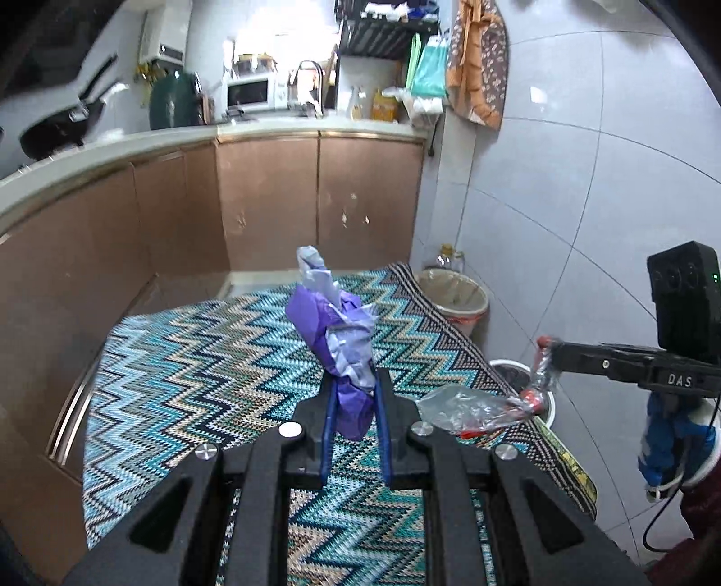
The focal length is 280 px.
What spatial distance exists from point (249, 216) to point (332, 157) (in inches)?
17.84

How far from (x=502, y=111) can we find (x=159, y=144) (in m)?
1.063

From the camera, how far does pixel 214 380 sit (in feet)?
1.074

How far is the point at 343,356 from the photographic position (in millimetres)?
110

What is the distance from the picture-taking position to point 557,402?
0.551 meters

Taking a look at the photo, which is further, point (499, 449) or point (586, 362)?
point (586, 362)

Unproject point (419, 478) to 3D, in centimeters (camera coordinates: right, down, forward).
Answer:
(1.8, 5.0, 6.6)

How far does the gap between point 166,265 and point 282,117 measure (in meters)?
1.168

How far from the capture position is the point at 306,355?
0.382 m

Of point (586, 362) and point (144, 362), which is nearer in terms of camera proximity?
point (586, 362)

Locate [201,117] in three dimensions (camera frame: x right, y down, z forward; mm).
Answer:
(-694, -831, 882)

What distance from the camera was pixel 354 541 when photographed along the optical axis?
0.186 meters

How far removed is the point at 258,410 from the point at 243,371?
0.222 feet

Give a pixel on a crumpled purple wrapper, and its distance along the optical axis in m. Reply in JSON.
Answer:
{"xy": [336, 329], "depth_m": 0.113}

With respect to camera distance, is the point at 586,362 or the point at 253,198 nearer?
the point at 586,362

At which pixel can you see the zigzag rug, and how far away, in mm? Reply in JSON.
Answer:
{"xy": [203, 361], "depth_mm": 350}

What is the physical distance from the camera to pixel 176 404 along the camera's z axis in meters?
0.285

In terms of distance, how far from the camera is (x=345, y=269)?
1380 millimetres

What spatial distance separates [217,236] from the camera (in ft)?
3.594
